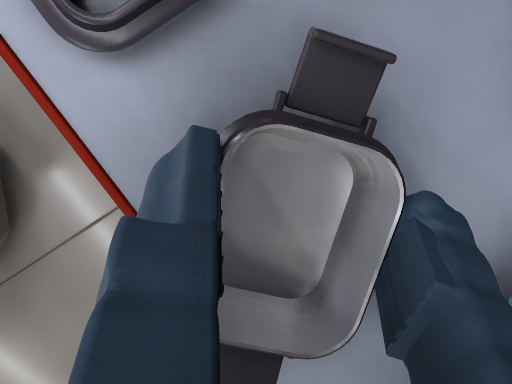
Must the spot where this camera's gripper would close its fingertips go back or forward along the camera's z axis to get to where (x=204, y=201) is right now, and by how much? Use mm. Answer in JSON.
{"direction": "back", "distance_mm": 44}

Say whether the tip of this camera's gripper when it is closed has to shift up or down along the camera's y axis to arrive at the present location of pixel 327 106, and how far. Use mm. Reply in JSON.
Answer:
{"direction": "up", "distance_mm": 21}

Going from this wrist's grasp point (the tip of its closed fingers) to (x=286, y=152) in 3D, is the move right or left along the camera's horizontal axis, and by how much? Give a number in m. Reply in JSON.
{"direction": "right", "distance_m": 0.025}

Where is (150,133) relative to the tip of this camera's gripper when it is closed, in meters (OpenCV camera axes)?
(-0.024, -0.017, 0.026)

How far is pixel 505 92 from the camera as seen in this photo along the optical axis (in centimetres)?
18.8

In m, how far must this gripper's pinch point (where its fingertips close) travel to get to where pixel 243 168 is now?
0.019

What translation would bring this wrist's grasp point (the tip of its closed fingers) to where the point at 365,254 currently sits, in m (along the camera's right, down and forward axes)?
(0.051, 0.026, 0.006)

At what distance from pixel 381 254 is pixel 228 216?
0.178 ft

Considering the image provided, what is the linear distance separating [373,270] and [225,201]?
5.5 cm

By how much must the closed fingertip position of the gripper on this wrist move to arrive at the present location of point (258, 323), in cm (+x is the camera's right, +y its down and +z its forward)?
(1.6, 5.0, 1.2)

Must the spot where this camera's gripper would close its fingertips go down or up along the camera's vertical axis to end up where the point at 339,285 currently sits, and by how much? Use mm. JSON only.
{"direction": "down", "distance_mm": 38}

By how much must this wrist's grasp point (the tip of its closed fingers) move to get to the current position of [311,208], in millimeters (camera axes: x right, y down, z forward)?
(35, 11, 22)

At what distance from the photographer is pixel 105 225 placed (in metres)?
0.960

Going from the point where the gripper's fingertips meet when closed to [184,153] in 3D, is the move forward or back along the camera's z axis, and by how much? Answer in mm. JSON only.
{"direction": "back", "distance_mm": 25}

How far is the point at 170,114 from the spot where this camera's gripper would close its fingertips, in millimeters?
38

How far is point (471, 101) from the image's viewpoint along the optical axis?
0.187 m

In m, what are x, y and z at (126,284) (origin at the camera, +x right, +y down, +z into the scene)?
(-0.021, 0.015, 0.078)

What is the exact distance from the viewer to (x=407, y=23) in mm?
176

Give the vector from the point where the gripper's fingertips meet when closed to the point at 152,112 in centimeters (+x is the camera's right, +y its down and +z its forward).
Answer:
(-2.3, -2.4, 2.4)

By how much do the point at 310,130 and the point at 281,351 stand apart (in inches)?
2.82
